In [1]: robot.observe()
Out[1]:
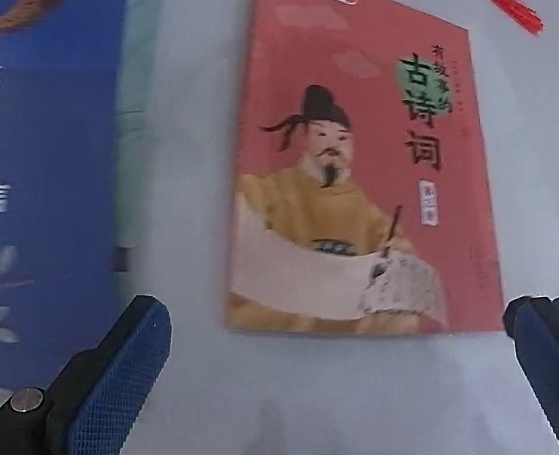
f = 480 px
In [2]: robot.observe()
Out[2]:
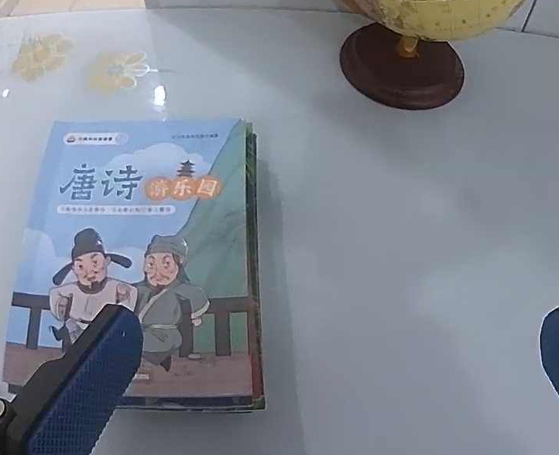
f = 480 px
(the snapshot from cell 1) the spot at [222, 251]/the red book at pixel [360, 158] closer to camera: the spot at [222, 251]
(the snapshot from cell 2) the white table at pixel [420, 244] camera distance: 0.39 metres
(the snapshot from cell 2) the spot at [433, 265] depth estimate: 0.38 metres
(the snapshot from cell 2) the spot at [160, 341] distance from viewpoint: 0.29 metres
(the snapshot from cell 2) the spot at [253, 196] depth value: 0.36 metres
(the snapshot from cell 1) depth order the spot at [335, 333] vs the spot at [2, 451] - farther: the spot at [335, 333]
